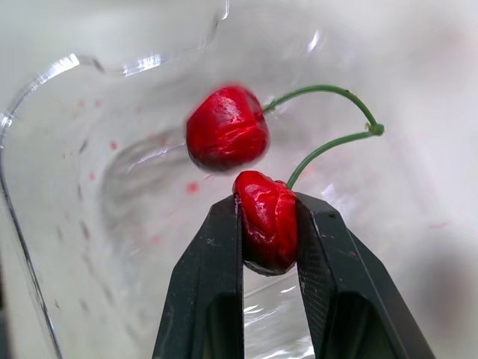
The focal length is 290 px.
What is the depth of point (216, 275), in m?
0.061
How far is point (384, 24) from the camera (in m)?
0.215
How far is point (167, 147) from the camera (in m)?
0.189
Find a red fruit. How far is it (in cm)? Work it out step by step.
Pixel: (226, 130)
Edges: (186, 140), (263, 117)
Size in the image = √((263 − 186)² + (140 − 117)²) = 80 px
Actual size ≈ 2.8 cm
Depth = focal length × actual size ÷ size in the image = 290 × 2.8 ÷ 80 = 10.2 cm
